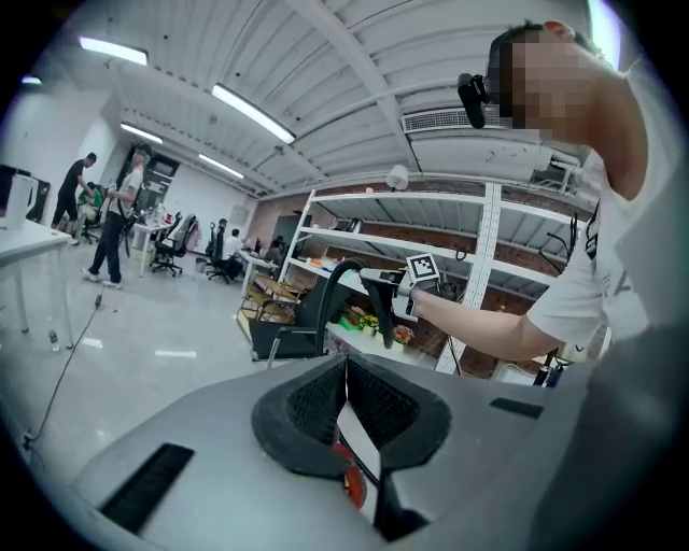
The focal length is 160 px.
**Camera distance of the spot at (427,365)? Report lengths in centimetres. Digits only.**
115.9

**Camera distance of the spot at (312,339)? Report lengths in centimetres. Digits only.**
128.2

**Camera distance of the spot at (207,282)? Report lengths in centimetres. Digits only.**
275.8

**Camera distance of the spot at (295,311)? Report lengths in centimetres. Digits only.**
152.0

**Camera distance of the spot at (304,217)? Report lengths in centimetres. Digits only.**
209.1

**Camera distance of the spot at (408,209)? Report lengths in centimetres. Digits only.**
149.0

